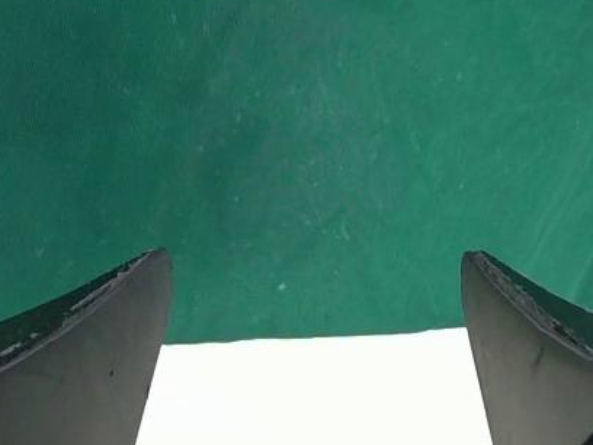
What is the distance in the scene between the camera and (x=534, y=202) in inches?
12.24

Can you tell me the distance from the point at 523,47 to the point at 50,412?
0.256m

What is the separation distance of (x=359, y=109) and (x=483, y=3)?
0.077m

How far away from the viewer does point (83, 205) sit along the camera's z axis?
7.88 inches

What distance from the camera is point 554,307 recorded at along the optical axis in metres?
0.098

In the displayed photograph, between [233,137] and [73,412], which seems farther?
[233,137]

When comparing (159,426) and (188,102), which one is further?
(159,426)

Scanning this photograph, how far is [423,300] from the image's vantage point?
30.9cm

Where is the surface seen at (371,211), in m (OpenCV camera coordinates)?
(0.035, -0.005, 0.267)

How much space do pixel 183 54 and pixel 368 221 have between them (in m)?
0.118

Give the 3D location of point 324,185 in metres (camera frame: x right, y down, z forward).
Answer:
(0.013, -0.016, 0.248)

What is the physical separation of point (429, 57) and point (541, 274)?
0.171m

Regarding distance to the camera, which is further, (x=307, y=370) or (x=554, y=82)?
(x=307, y=370)

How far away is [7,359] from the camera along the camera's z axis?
0.083 metres

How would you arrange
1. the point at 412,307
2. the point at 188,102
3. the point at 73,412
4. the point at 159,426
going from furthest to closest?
1. the point at 412,307
2. the point at 159,426
3. the point at 188,102
4. the point at 73,412

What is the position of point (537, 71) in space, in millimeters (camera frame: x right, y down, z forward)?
(120, -75, 274)

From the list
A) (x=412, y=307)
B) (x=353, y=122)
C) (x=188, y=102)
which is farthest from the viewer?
(x=412, y=307)

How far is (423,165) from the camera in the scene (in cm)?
26.9

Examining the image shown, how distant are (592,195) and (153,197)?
259 millimetres

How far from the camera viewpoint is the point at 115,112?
0.191 metres

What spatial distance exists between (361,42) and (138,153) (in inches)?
3.84

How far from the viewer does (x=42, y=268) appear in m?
0.204

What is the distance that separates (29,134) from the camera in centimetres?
18.1
